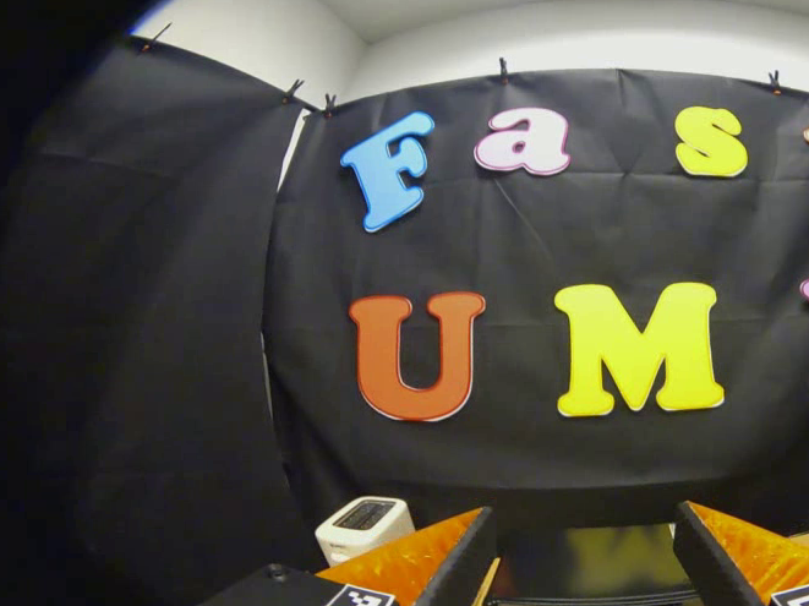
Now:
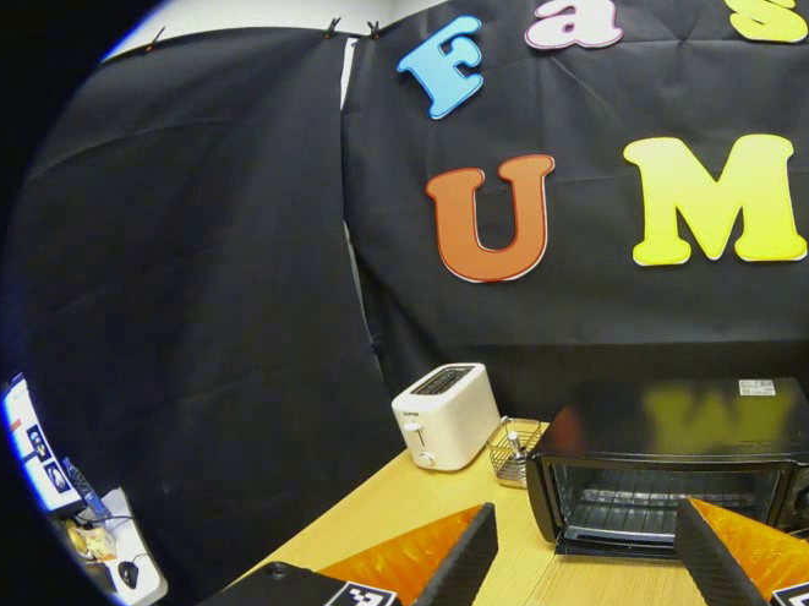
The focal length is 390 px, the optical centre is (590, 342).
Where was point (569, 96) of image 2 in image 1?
[507, 228]
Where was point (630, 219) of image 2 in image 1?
[557, 369]
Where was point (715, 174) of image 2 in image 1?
[641, 325]
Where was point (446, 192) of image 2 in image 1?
[370, 319]
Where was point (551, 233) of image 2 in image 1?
[476, 378]
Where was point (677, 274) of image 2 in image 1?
[600, 424]
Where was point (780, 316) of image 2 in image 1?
[698, 458]
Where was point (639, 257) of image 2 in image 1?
[563, 408]
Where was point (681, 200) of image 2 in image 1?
[606, 352]
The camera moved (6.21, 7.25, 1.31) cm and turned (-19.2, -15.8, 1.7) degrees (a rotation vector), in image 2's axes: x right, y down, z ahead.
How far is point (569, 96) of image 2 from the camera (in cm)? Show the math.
Match in image 1: (507, 228)
Lens distortion: too large to triangulate
Depth: about 68.8 cm
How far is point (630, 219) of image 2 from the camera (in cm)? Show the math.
Match in image 1: (557, 369)
Lens distortion: too large to triangulate
Depth: about 74.9 cm
